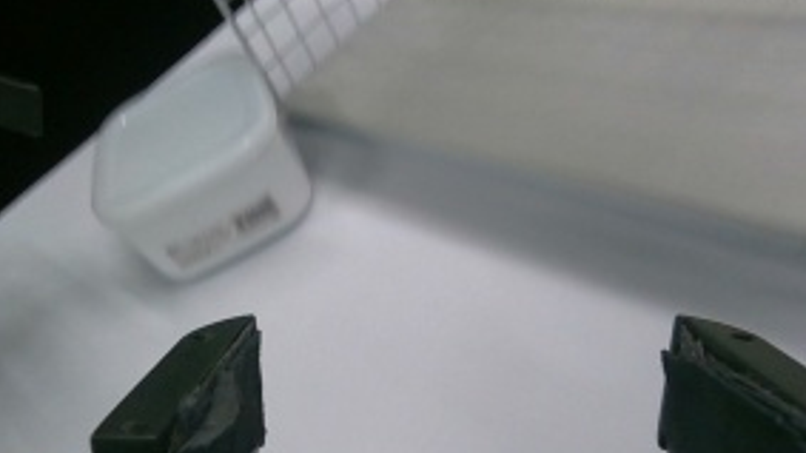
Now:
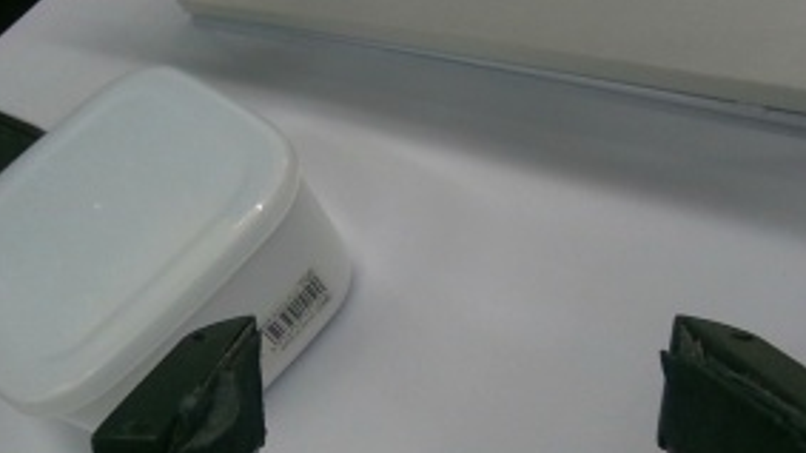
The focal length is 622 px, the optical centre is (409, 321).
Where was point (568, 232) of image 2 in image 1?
[616, 346]
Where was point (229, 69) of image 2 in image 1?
[316, 167]
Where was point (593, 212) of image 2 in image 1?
[640, 330]
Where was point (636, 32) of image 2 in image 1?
[683, 170]
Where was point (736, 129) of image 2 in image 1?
[771, 264]
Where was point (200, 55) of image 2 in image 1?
hidden
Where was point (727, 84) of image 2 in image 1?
[763, 225]
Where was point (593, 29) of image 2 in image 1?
[645, 164]
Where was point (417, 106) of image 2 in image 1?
[484, 217]
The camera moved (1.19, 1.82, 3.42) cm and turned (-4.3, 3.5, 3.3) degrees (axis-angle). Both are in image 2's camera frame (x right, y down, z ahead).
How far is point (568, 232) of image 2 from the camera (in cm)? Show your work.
In image 1: (616, 346)
Lens distortion: small
Without the rotation = (616, 346) rotated by (4.3, -3.5, -3.3) degrees = (574, 289)
Disparity in y = 289 - 232 = 57 px
Pixels from centre = 289 - 321 = -32 px
Depth = (focal length * move down - pixels from centre * move ahead) / disparity = (622 * 1.82 - (-32) * 3.42) / 57 = (1132.04 - (-109.44)) / 57 = 1241.48 / 57 = 21.8 cm
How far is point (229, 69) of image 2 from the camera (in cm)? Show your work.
In image 1: (316, 167)
Lens distortion: small
Without the rotation = (316, 167) rotated by (4.3, -3.5, -3.3) degrees = (264, 121)
Disparity in y = 121 - 69 = 52 px
Pixels from centre = 121 - 321 = -200 px
Depth = (focal length * move down - pixels from centre * move ahead) / disparity = (622 * 1.82 - (-200) * 3.42) / 52 = (1132.04 - (-684)) / 52 = 1816.04 / 52 = 34.9 cm
